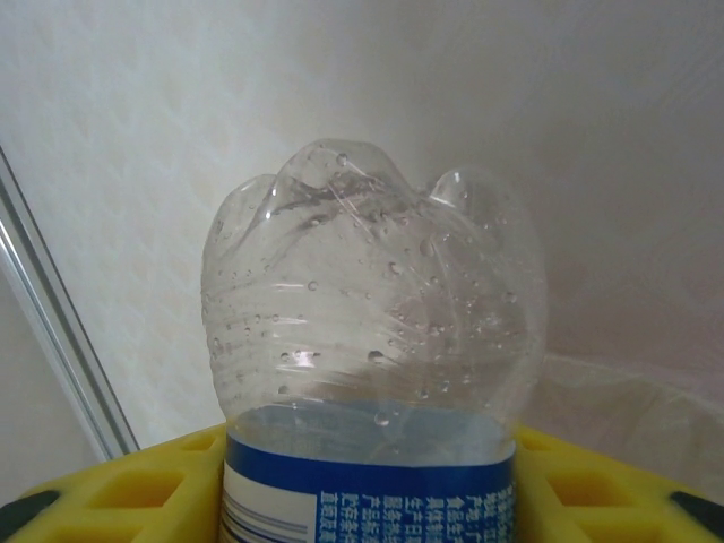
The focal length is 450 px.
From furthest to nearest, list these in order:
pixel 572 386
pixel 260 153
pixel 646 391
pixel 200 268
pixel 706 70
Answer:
pixel 200 268
pixel 260 153
pixel 572 386
pixel 646 391
pixel 706 70

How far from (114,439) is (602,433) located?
608 mm

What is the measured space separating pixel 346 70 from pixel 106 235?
0.318 meters

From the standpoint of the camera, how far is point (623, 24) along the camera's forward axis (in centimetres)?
18.7

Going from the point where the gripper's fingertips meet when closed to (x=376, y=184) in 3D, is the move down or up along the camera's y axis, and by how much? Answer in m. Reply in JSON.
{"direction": "up", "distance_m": 0.090}

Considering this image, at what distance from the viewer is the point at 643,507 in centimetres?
6.1

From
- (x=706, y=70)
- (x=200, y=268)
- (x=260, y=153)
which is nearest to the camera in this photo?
(x=706, y=70)

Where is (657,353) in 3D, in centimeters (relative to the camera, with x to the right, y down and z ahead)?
(16.0, 4.2, 23.9)

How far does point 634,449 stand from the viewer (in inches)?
9.01

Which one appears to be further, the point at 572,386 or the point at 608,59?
the point at 572,386

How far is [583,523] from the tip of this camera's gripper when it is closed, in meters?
0.046

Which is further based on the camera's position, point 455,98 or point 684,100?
point 455,98

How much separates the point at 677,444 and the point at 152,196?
0.399m

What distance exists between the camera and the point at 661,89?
19.1cm

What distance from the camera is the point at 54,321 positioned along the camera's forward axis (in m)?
0.532

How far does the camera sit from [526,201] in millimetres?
236

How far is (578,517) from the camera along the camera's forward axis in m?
0.059

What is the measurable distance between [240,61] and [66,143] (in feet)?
0.771

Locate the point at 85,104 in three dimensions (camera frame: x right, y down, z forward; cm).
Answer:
(-23.3, -14.4, 37.1)

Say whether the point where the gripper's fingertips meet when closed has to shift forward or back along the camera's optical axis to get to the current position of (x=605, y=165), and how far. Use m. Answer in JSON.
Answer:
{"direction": "forward", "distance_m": 0.119}

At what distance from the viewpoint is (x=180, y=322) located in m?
0.439

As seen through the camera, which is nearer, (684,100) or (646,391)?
(684,100)

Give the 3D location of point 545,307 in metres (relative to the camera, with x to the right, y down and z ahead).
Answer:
(0.104, 0.018, 0.251)

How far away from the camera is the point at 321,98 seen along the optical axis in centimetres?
26.5

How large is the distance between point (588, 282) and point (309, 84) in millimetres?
196

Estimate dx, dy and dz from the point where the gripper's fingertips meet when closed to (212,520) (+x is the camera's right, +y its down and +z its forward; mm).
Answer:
(-23, 1, -26)
